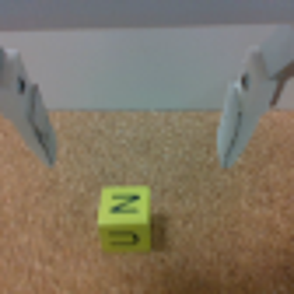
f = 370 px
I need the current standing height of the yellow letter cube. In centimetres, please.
3.5

